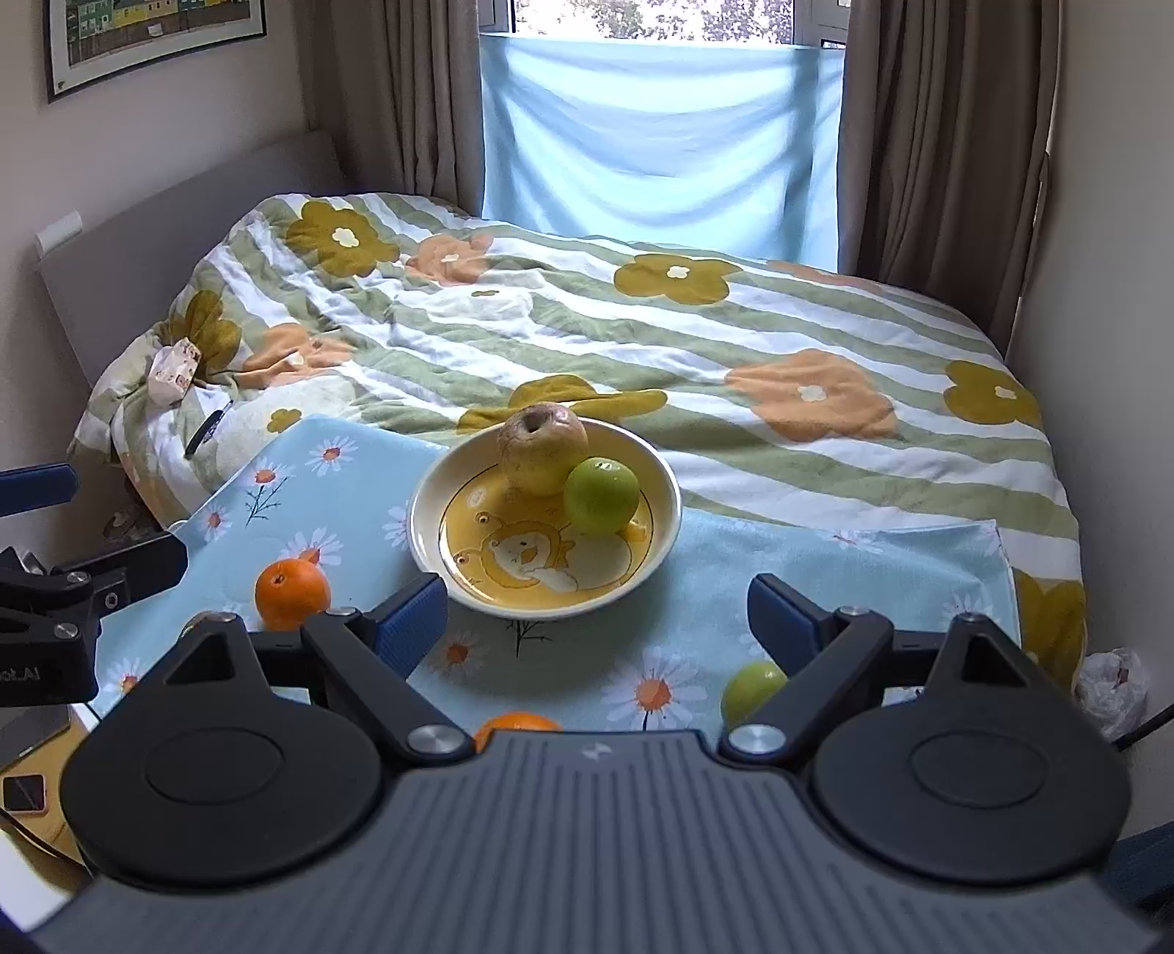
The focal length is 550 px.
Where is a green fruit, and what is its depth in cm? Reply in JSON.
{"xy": [601, 494], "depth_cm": 37.4}
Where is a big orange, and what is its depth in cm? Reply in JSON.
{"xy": [291, 591], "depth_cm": 31.9}
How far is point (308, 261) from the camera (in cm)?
115.0
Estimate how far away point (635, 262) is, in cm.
120.8
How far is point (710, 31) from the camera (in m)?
1.171
